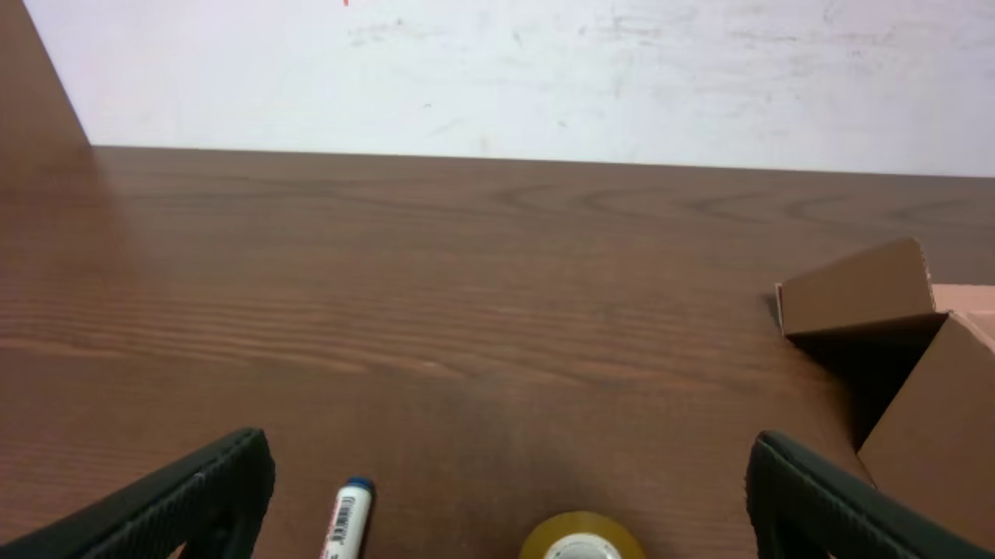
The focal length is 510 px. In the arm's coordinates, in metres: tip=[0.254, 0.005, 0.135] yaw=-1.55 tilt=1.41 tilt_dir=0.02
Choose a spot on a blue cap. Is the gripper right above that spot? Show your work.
Blue cap: pixel (358, 483)
Going straight down, the gripper lands: below the image
Error right in the image ≈ -0.065 m
Error up in the image ≈ 0.080 m
Image right, in the arm's axes = (cos(yaw), sin(yaw)) = (cos(-1.55), sin(-1.55)) = (0.021, -1.000)
Image up, in the arm's axes = (-sin(yaw), cos(yaw)) = (1.000, 0.021)
Move = error right × image right + error up × image up = -0.065 × (0.021, -1.000) + 0.080 × (1.000, 0.021) = (0.079, 0.067) m
Goal = tip + move = (0.254, 0.005) + (0.079, 0.067) = (0.333, 0.072) m
Length of the move = √(0.079² + 0.067²) = 0.104 m
Lined up (within 0.02 m)? 0.104 ≥ 0.02, so no
